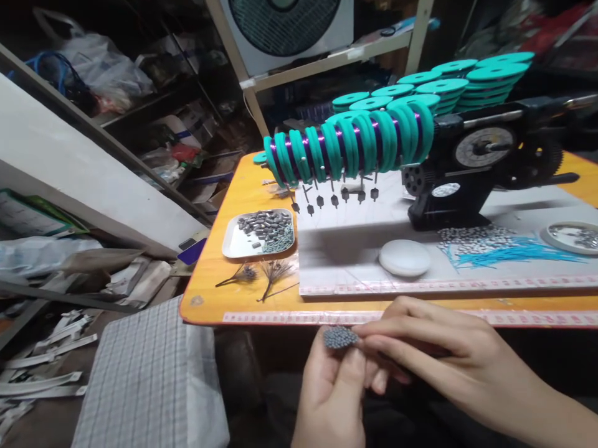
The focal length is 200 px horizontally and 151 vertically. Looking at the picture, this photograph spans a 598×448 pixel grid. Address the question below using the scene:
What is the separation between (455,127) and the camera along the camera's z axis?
0.661ft

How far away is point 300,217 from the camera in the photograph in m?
0.376

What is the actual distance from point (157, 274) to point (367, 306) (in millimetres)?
1007

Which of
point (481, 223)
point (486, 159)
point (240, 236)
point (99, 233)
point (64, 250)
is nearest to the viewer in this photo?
point (486, 159)

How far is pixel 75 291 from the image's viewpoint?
0.677m

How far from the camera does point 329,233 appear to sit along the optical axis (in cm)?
33.3

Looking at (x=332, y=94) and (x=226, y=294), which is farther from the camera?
(x=332, y=94)

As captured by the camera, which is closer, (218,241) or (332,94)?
(218,241)

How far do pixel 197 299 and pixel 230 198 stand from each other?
12.42 inches

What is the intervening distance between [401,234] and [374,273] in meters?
0.093

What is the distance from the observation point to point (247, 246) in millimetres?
365

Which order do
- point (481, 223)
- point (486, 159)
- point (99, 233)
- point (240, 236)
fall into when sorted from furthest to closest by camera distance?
point (99, 233) > point (240, 236) > point (481, 223) > point (486, 159)

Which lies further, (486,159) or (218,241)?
(218,241)

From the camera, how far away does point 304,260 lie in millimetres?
307

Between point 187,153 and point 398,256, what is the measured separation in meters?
1.283

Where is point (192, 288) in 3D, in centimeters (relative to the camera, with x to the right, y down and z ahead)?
(-18.0, 14.5, 31.8)

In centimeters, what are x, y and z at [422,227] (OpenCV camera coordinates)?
(17.8, 0.7, 31.1)

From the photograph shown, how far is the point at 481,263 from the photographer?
0.264 meters

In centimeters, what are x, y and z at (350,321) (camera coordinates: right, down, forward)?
(6.1, 15.6, 24.9)

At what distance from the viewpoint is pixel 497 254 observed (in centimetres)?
26.8

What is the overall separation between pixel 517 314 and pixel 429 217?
163 mm

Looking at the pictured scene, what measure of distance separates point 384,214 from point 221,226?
322mm

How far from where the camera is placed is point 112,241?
830 millimetres
